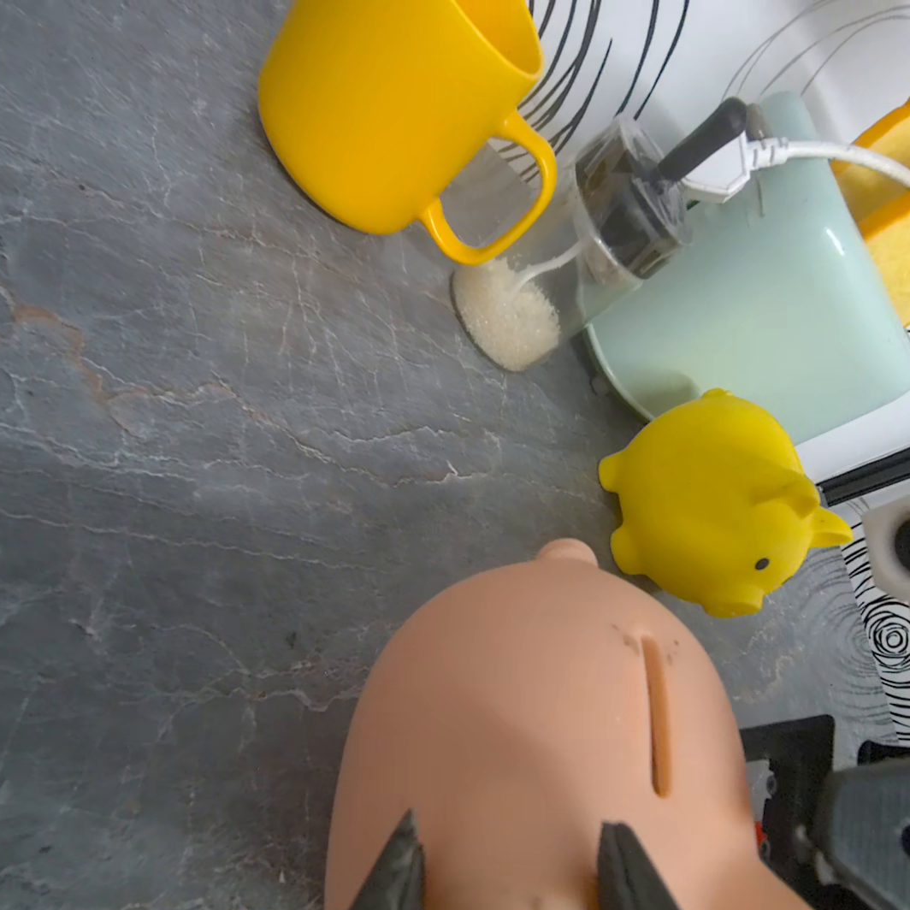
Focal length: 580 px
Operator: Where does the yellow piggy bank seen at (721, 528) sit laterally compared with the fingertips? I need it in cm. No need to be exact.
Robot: Right by 11 cm
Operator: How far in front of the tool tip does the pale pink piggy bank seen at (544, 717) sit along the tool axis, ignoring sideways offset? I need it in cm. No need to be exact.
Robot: ~2 cm
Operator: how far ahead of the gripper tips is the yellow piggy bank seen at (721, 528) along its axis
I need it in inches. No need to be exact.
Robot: ~8 in
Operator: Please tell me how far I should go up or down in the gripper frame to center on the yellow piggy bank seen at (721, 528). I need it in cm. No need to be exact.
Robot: Down by 5 cm
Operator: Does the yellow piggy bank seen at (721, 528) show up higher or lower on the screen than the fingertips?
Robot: Higher
